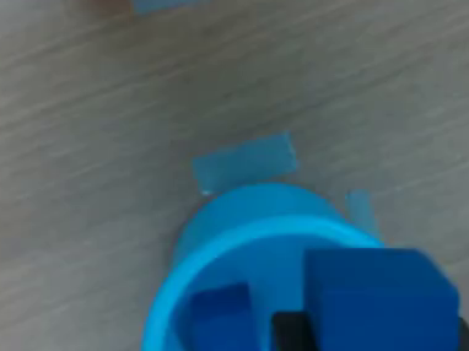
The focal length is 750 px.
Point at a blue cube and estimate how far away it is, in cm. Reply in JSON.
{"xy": [221, 334], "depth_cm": 30.3}
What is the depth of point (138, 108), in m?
0.318
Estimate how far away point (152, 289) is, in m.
0.330
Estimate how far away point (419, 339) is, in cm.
12.9
